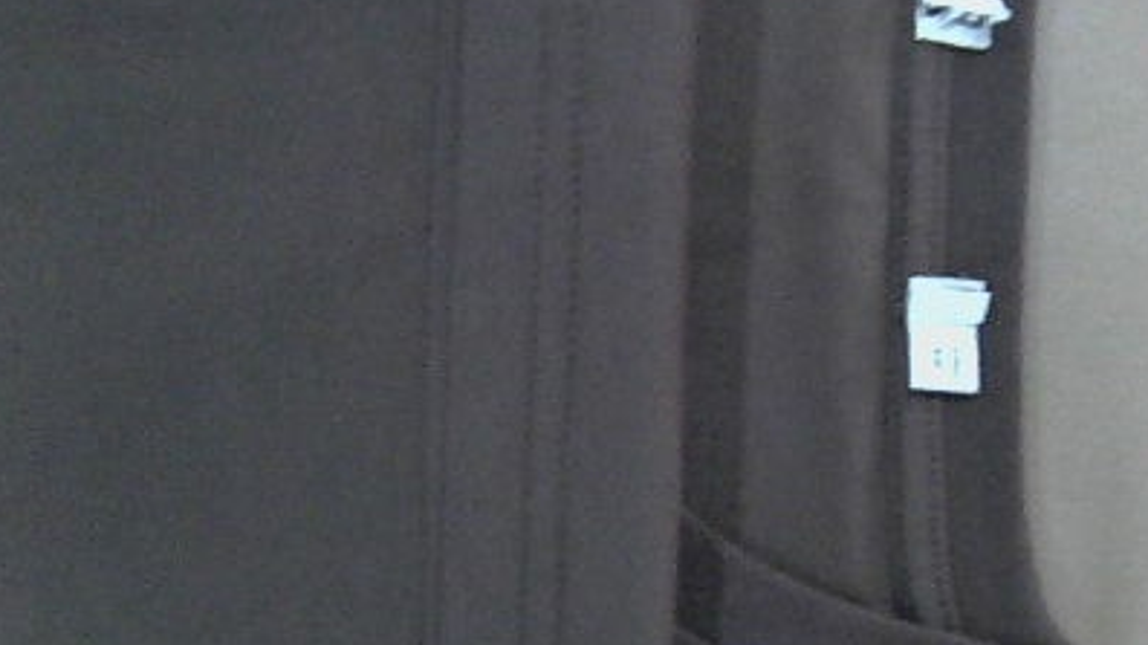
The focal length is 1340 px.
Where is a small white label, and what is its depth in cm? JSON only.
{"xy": [944, 313], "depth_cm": 22.2}
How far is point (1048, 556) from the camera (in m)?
0.23
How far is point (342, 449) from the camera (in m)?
0.22
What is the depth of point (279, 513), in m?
0.22
